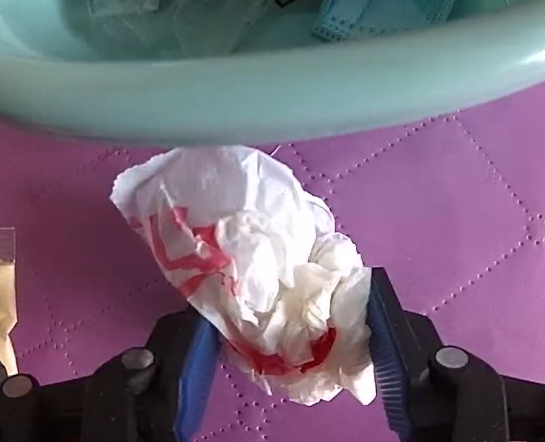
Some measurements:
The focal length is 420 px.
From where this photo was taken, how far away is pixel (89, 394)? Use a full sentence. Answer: From where the picture was taken, pixel (89, 394) is about 0.071 m away.
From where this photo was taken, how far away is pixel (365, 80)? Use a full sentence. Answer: From where the picture was taken, pixel (365, 80) is about 0.057 m away.
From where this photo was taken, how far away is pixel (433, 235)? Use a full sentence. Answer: From where the picture was taken, pixel (433, 235) is about 0.135 m away.
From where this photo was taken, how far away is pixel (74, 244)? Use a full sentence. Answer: From where the picture was taken, pixel (74, 244) is about 0.155 m away.
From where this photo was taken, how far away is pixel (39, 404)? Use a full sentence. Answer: From where the picture was taken, pixel (39, 404) is about 0.069 m away.
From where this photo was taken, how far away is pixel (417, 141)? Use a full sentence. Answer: From where the picture was taken, pixel (417, 141) is about 0.144 m away.
